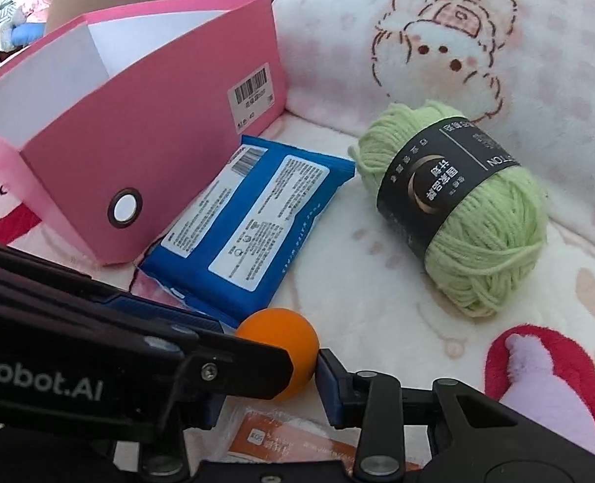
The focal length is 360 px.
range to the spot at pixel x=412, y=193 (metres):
0.162
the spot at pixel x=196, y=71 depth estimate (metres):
0.194
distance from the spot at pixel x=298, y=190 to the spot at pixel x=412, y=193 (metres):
0.065
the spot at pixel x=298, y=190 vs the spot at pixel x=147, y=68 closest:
spot at pixel x=147, y=68
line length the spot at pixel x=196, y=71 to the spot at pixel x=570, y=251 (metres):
0.251
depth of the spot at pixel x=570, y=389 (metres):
0.114
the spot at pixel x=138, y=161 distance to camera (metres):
0.186
